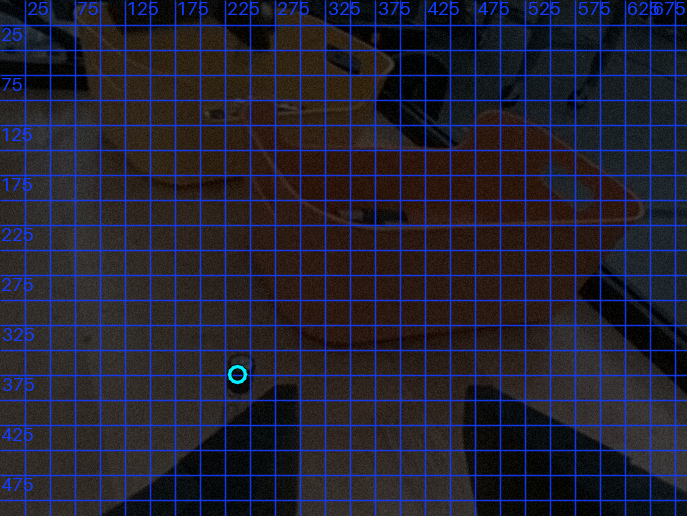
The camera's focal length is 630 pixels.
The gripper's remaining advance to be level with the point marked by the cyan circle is 11.2 cm.
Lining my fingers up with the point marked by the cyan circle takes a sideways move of 4.4 cm to the left.
